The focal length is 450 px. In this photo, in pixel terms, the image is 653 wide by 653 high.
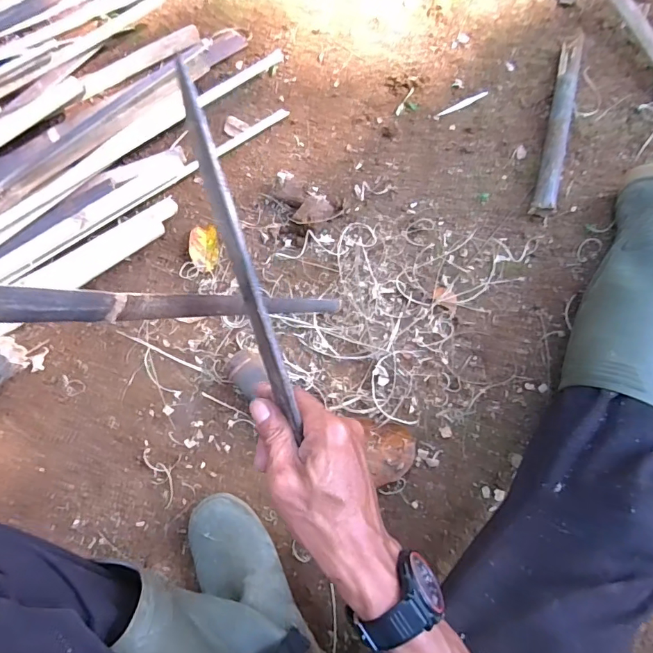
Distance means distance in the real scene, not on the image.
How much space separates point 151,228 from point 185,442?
1.057 feet

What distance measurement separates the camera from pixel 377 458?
1.974 feet

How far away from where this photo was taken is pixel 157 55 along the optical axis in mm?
805

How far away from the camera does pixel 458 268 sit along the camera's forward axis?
65.9 centimetres

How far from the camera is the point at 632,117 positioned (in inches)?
27.19

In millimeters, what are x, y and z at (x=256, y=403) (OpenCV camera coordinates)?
(-46, 51, 298)

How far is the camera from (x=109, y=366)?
0.658 meters

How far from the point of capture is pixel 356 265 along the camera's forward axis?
2.208ft

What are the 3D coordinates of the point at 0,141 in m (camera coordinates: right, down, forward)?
(-0.530, -0.301, 0.730)

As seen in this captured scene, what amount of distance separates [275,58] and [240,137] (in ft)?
0.497

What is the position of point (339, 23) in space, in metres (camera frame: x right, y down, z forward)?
(0.023, -0.542, 0.803)

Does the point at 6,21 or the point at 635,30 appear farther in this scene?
the point at 6,21

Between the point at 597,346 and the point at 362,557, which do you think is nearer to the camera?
the point at 362,557

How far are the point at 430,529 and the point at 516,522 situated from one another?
185mm

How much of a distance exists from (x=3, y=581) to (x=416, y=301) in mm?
532

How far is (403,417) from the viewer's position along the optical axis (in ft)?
2.020

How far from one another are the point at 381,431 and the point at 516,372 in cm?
20.5

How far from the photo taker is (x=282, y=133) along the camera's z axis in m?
0.758

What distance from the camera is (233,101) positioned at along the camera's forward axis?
770mm

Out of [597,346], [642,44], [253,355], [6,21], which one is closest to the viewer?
[597,346]

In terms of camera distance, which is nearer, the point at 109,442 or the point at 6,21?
the point at 109,442

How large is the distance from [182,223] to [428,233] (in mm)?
394

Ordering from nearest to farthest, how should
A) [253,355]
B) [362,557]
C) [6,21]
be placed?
[362,557] → [253,355] → [6,21]
